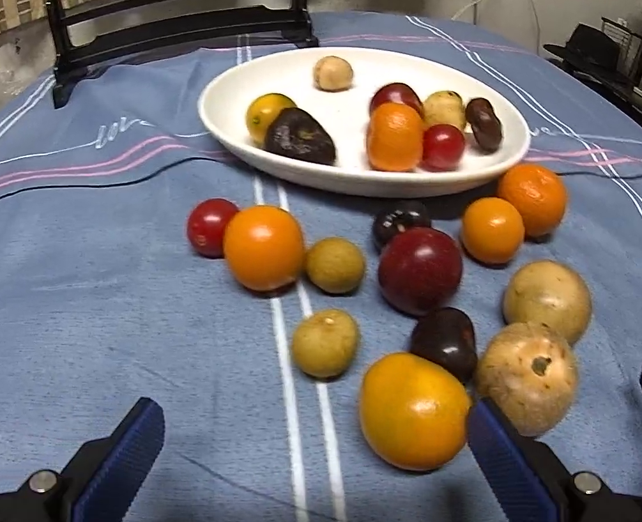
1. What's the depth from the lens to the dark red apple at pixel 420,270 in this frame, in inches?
Approximately 6.3in.
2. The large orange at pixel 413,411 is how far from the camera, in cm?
Approximately 11.2cm.
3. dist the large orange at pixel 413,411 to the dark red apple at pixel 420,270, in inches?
Approximately 2.6in.
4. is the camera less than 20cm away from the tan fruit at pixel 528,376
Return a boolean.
True
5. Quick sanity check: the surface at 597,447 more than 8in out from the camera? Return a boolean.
False
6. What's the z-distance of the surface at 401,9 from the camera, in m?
Approximately 1.038m.
